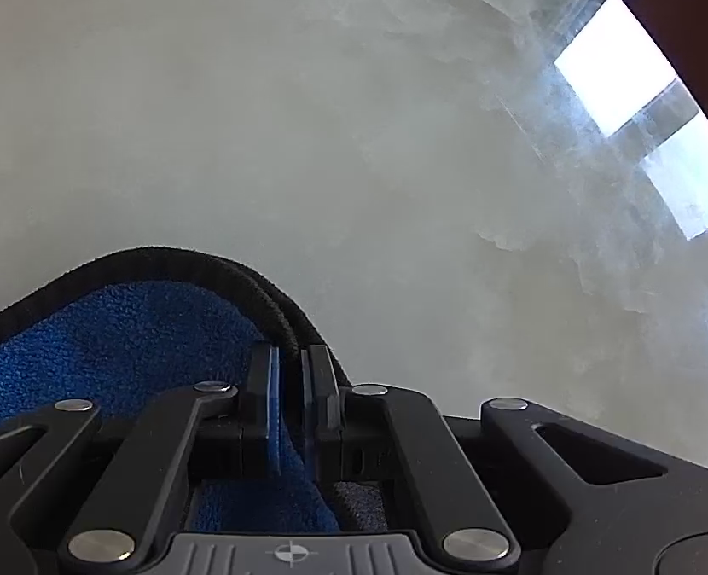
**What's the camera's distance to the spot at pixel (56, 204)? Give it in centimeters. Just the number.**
17.5

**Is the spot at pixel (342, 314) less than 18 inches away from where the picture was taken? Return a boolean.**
true

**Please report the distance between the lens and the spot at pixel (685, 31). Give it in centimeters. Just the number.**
61.5

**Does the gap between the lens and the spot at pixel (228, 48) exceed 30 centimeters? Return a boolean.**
false

